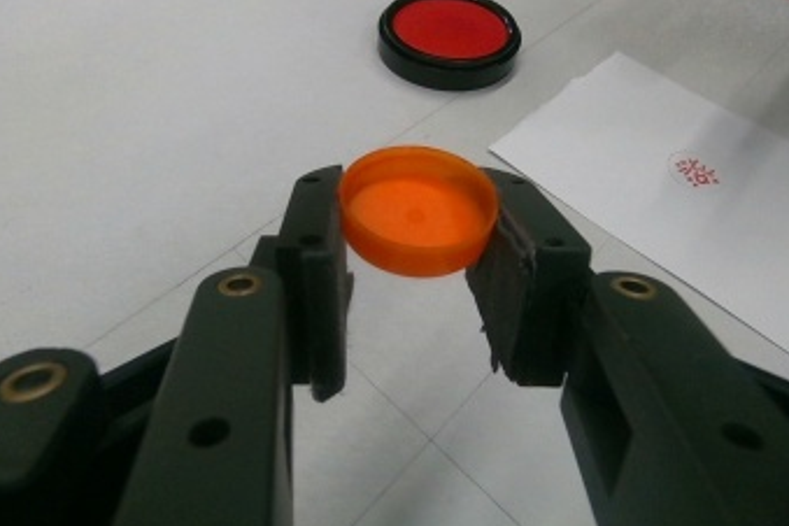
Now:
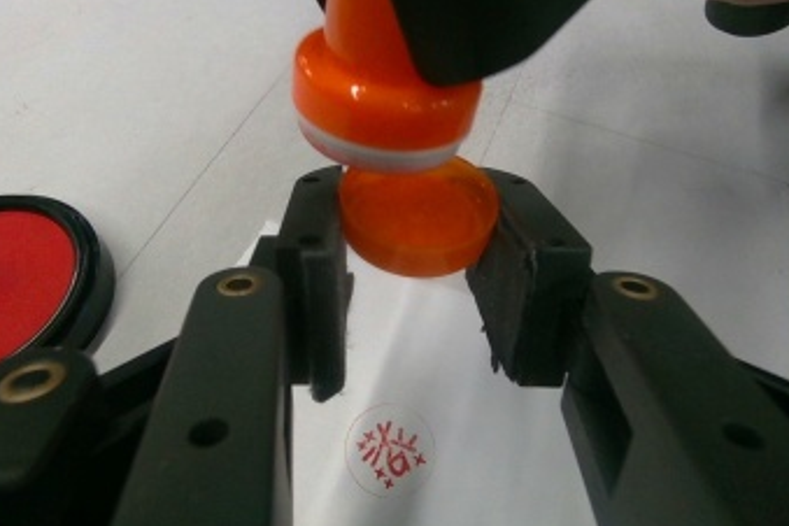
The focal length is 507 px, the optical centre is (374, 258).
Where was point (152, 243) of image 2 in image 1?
[536, 45]
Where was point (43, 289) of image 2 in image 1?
[490, 37]
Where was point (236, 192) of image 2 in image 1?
[590, 35]
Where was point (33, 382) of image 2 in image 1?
on the gripper
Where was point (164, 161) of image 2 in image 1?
[540, 10]
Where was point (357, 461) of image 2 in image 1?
[674, 172]
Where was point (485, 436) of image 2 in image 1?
[760, 186]
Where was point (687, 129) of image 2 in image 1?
out of view
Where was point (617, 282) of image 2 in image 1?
on the gripper
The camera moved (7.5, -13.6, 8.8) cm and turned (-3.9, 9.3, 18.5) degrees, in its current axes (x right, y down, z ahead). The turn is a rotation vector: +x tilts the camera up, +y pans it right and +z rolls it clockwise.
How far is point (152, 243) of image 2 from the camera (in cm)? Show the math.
Same point in image 1: (536, 45)
Lens distortion: small
Corrected for the turn = (536, 45) rotated by (3.9, -9.3, -18.5) degrees = (374, -18)
Disparity in y = -18 - 243 = -261 px
Pixels from centre = -18 - 258 = -276 px
Depth = (focal length * move down - pixels from centre * move ahead) / disparity = (507 * (-13.6) - (-276) * 8.8) / (-261) = (-6895.2 - (-2428.8)) / (-261) = -4466.4 / (-261) = 17.1 cm
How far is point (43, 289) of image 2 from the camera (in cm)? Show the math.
Same point in image 1: (490, 37)
Lens distortion: small
Corrected for the turn = (490, 37) rotated by (3.9, -9.3, -18.5) degrees = (327, -15)
Disparity in y = -15 - 289 = -304 px
Pixels from centre = -15 - 258 = -273 px
Depth = (focal length * move down - pixels from centre * move ahead) / disparity = (507 * (-13.6) - (-273) * 8.8) / (-304) = (-6895.2 - (-2402.4)) / (-304) = -4492.8 / (-304) = 14.8 cm
